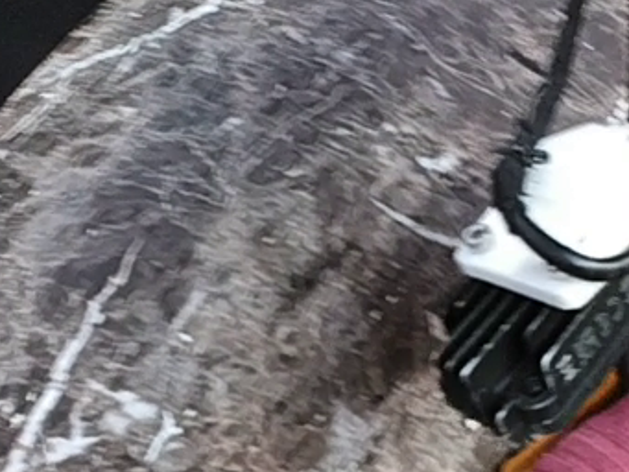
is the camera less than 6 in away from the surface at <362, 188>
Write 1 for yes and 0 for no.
0
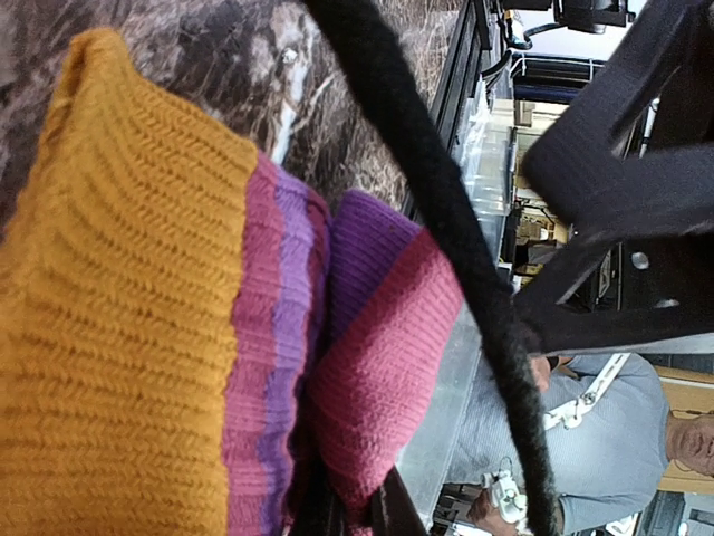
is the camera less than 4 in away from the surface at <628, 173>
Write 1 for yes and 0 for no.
1
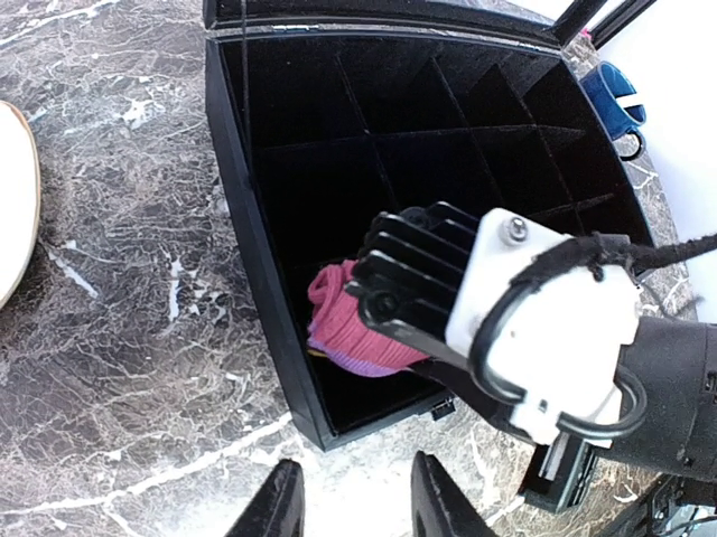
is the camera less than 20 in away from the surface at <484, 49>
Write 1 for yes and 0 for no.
1
